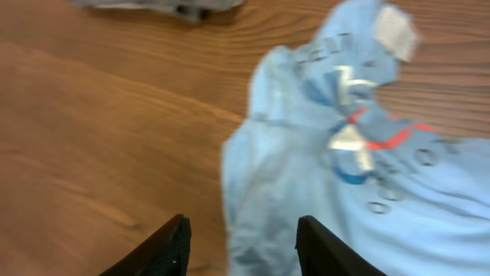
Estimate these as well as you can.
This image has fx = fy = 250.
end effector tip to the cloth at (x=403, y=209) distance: 16.3 centimetres
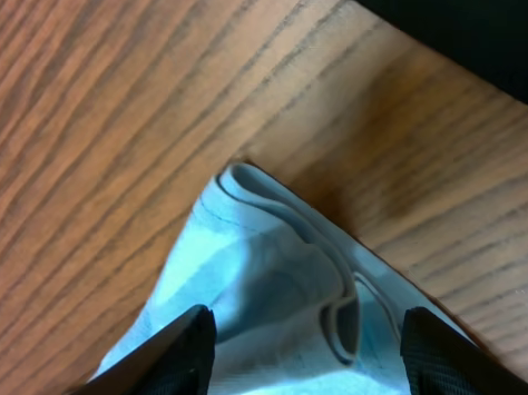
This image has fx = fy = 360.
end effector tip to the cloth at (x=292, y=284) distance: 1.8 centimetres
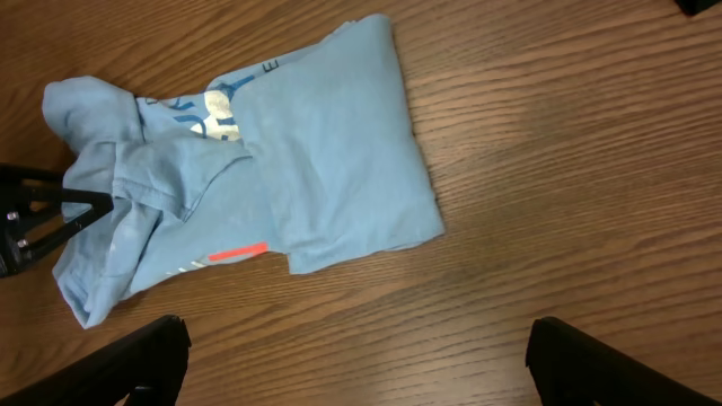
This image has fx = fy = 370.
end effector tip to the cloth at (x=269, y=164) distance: 22.6 centimetres
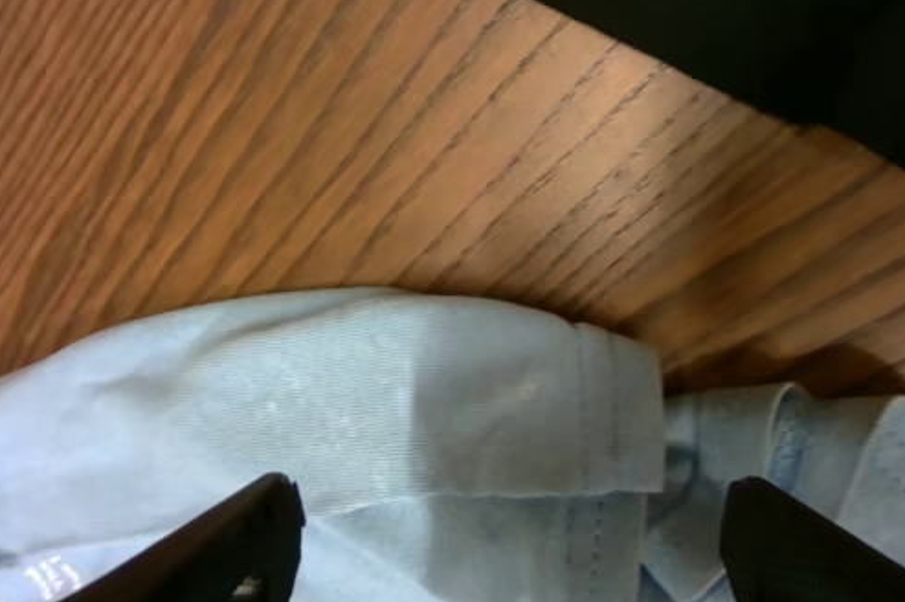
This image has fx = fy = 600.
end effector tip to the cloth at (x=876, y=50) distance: 9.9 centimetres
